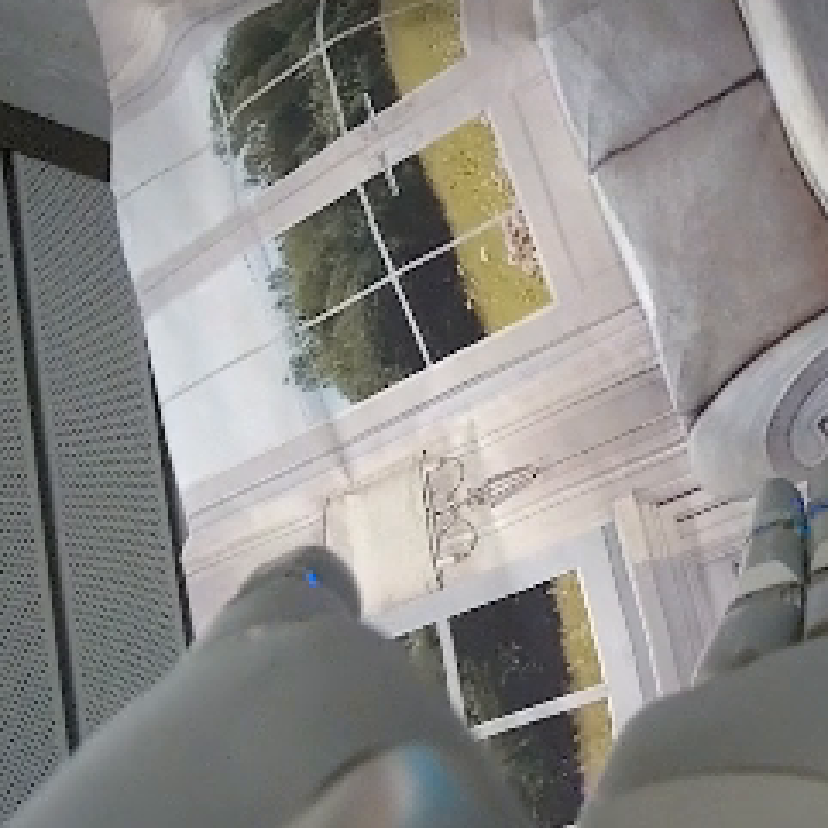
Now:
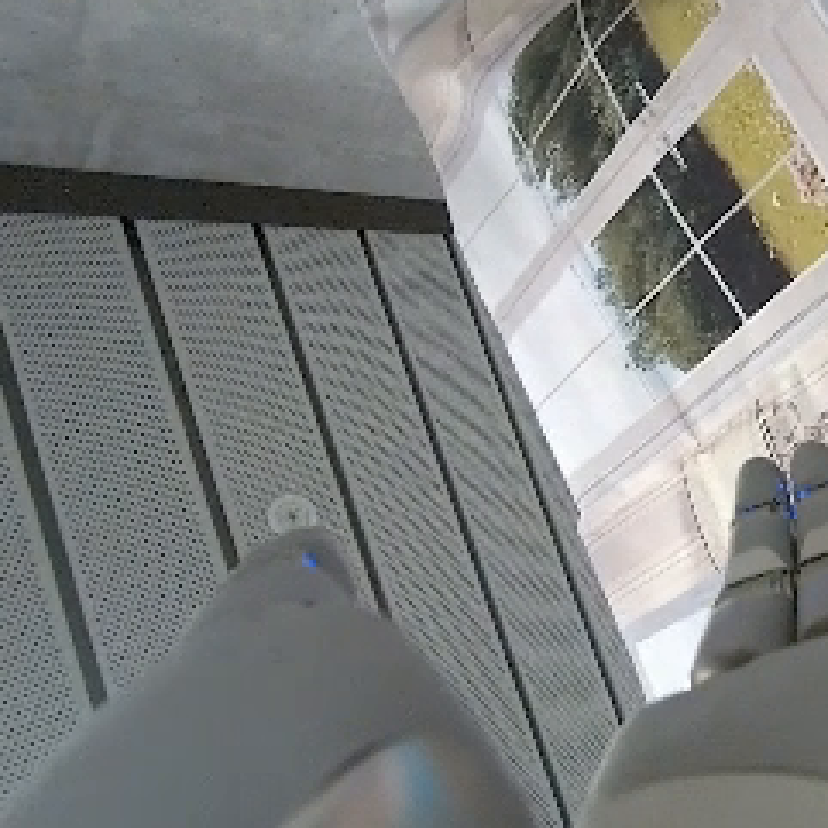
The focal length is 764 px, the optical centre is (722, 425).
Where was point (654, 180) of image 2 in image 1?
[360, 195]
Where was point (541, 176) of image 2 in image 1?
[234, 152]
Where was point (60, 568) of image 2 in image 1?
out of view
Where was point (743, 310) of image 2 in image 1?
[429, 354]
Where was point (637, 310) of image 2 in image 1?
[311, 324]
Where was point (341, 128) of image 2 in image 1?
[11, 26]
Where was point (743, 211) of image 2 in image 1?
[448, 255]
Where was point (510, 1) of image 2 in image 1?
out of view
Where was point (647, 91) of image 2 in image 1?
[373, 105]
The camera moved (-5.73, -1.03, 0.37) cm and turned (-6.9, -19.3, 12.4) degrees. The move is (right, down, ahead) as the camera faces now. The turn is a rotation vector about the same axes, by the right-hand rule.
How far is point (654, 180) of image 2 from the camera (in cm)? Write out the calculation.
Match in image 1: (360, 195)
Lens distortion: small, but non-square pixels can throw off triangulation
Depth by eye ≈ 70.0 cm
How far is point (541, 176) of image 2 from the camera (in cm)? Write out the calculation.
Match in image 1: (234, 152)
Lens distortion: small, but non-square pixels can throw off triangulation
Depth by eye ≈ 79.2 cm
